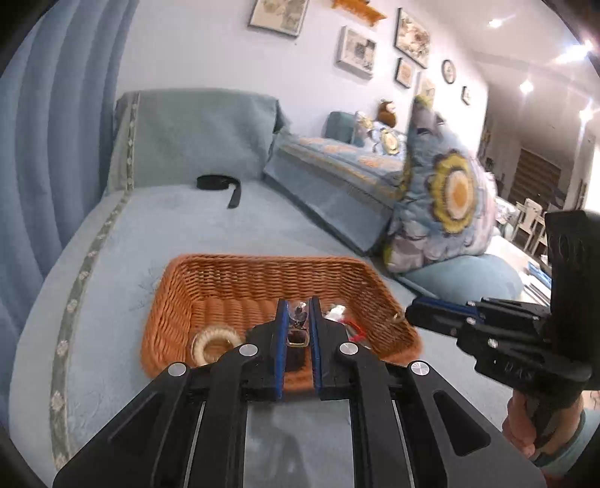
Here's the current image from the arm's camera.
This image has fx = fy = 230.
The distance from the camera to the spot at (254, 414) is 18.4 centimetres.
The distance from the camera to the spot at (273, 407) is 19.5 centimetres.
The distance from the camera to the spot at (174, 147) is 81.6 centimetres.
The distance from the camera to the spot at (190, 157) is 86.4 centimetres.
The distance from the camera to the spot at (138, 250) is 38.9 centimetres.
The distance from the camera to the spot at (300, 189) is 81.0 centimetres.
